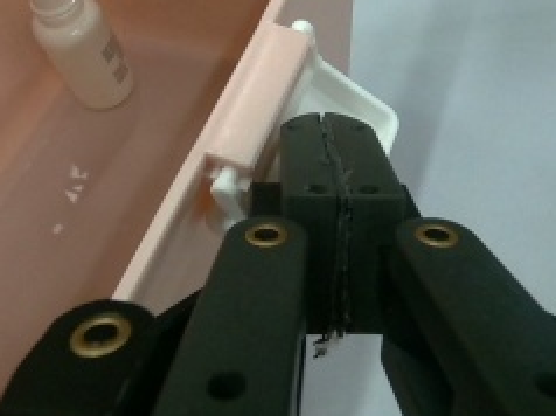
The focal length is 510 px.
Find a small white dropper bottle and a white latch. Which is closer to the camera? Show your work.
Small white dropper bottle: pixel (73, 29), depth: about 21.3 cm
White latch: pixel (344, 106), depth: about 12.3 cm
Depths: 12.3 < 21.3
Closer: white latch
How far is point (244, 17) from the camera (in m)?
0.243
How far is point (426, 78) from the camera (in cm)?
25.2
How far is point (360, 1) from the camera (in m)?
0.283
